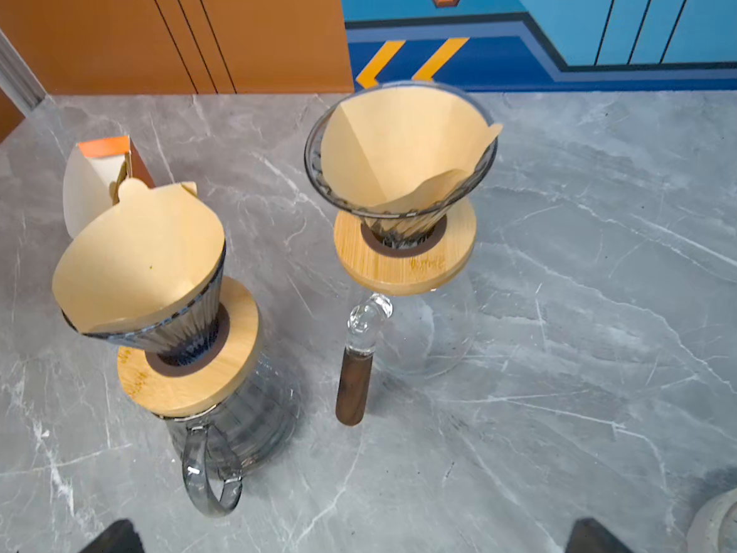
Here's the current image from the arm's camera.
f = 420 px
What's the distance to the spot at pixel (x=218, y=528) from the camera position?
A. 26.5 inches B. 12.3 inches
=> B
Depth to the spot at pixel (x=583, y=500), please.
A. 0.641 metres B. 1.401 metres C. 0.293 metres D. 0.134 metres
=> C
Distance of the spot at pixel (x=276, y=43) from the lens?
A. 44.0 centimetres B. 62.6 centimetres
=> B
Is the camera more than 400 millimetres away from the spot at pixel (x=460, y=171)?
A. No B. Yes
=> A
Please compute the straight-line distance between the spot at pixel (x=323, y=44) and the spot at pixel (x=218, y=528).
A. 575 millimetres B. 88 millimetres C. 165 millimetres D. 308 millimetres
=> A
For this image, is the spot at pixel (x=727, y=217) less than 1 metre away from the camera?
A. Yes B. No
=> A
